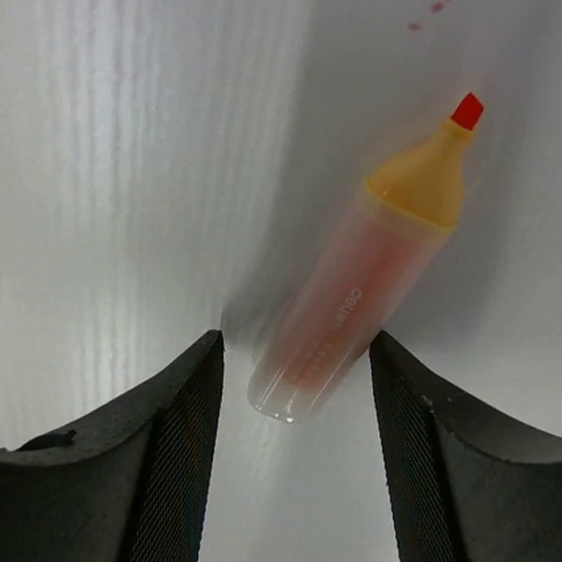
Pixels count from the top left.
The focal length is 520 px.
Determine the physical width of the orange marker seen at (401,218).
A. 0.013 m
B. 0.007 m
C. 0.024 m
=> C
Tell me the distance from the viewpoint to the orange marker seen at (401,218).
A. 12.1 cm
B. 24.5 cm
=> A
